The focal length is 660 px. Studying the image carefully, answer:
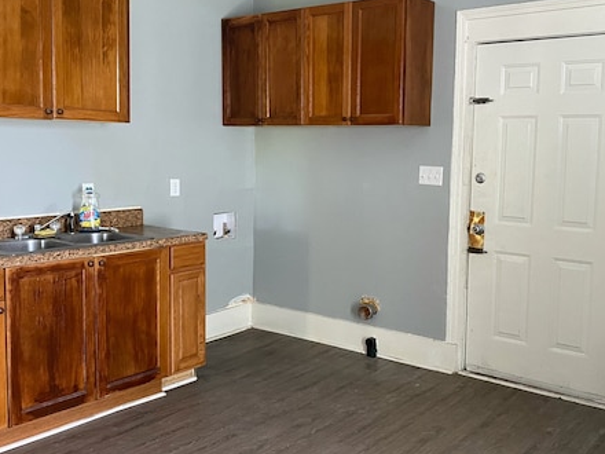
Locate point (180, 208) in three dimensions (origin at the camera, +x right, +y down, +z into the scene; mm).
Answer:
(-804, -124, 4454)

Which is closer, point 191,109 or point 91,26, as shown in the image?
point 91,26

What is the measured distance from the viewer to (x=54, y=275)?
3.08m

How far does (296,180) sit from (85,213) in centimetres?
152

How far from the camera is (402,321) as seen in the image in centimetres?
419

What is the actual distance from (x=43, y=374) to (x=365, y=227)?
6.97 ft

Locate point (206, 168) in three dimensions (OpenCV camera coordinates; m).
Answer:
(-0.65, -0.40, 4.60)

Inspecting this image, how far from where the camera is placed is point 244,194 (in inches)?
192

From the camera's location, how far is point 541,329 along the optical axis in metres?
3.64

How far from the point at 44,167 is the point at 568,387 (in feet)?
10.2

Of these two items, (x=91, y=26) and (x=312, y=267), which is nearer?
(x=91, y=26)

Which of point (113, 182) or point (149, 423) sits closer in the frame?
point (149, 423)

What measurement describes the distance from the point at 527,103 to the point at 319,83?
1.24m

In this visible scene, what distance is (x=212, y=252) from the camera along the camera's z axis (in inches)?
185

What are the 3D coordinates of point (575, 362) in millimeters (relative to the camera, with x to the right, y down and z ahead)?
(1477, 734, 3518)

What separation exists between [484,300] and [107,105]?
2381mm

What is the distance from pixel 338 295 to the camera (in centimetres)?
451

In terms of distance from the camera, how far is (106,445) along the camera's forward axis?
122 inches

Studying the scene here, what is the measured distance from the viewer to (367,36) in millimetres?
3800

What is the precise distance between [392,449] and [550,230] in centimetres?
147

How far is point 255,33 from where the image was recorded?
436 centimetres
